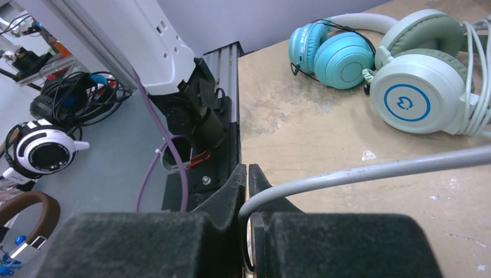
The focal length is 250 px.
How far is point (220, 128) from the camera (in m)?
0.418
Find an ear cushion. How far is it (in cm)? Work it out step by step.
Position in the image: (437, 27)
Endpoints: (398, 34), (463, 34)
Apparent size = 463 - 398 = 65 px
Real size ≈ 7.9 cm
Depth = focal length × real size / apparent size = 250 × 7.9 / 65 = 30.4 cm
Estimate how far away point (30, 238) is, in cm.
42.1
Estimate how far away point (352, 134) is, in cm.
35.8
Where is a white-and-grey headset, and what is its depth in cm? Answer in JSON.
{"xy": [425, 101], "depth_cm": 27.3}
